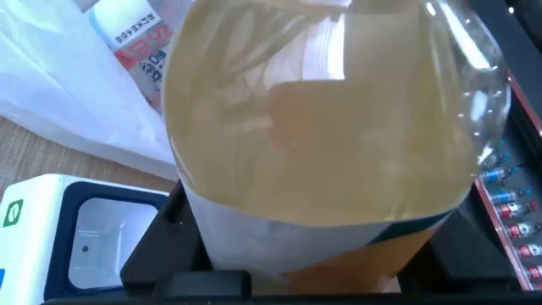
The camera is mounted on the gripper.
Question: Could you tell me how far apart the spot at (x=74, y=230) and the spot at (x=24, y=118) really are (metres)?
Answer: 0.102

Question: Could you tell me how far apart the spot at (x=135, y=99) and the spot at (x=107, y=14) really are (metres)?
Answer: 0.064

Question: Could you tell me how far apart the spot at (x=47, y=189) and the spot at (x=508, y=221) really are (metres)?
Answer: 1.999

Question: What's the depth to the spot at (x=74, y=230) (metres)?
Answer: 0.191

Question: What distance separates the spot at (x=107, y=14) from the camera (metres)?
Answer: 0.204

